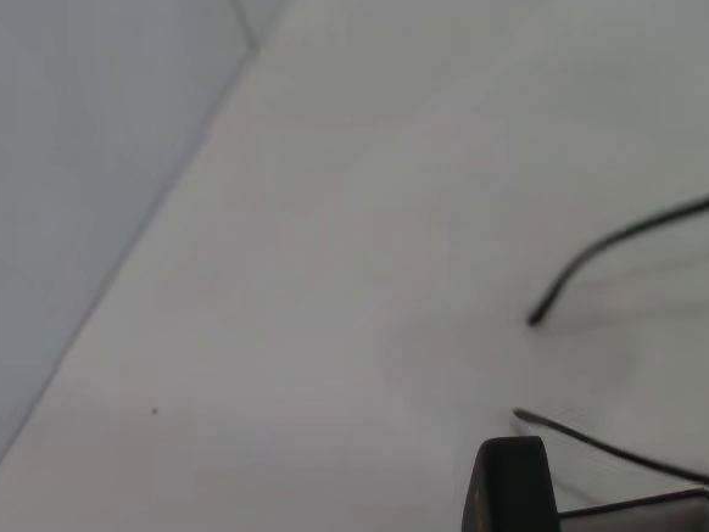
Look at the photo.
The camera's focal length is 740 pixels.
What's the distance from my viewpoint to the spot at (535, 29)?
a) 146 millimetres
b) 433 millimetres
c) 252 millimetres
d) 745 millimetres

b)

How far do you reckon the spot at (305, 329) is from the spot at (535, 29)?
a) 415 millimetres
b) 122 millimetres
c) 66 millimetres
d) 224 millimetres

d)

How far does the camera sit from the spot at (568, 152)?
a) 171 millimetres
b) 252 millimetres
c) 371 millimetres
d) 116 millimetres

c)

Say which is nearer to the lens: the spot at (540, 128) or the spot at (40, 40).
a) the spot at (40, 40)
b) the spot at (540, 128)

a)

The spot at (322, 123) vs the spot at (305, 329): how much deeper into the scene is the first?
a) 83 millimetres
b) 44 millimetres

a)

